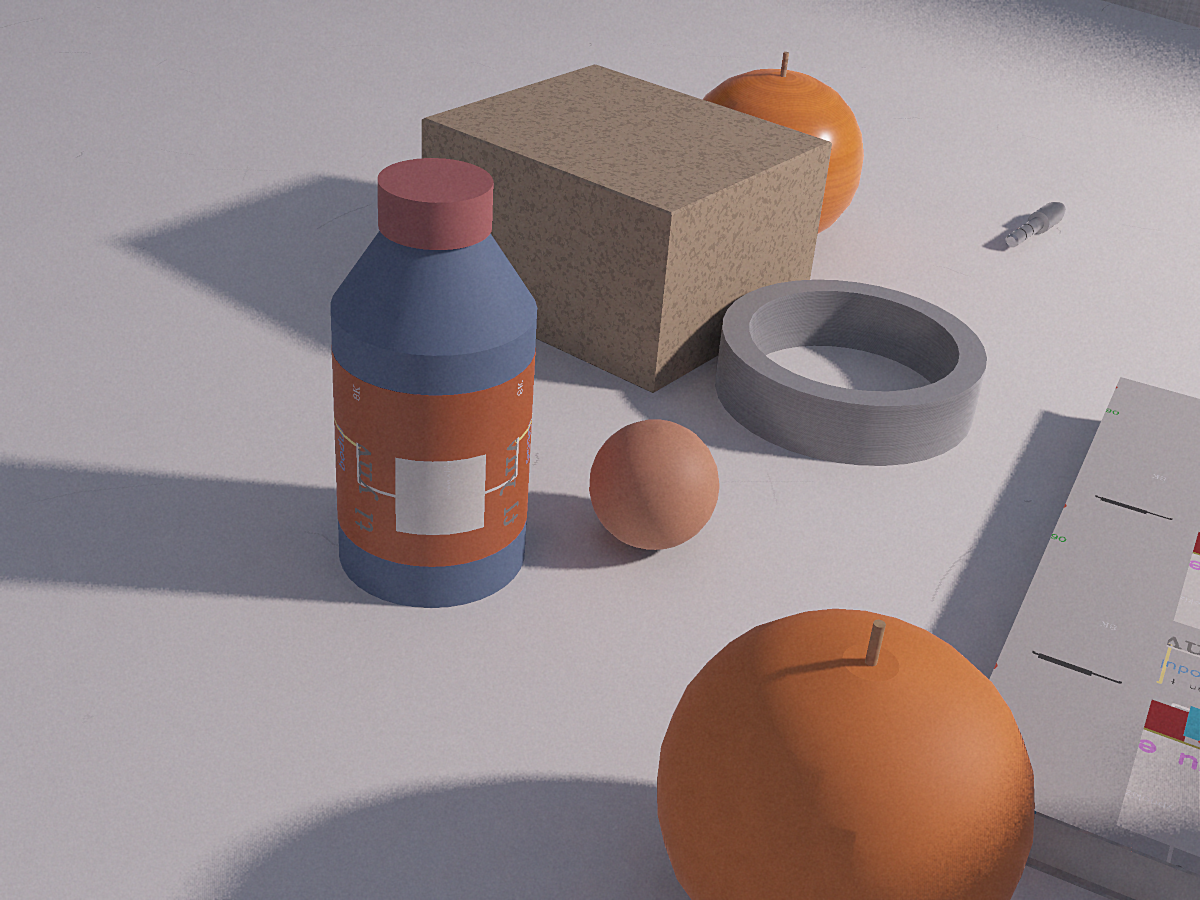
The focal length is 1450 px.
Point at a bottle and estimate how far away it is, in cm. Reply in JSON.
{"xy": [433, 394], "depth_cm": 37.9}
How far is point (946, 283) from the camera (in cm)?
62.6
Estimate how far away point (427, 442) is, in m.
0.386
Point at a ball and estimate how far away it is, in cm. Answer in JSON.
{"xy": [654, 484], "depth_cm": 42.3}
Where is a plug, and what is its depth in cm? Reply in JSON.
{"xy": [1037, 223], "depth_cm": 66.9}
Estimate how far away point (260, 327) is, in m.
0.551
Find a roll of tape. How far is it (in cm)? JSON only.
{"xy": [845, 412], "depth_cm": 48.7}
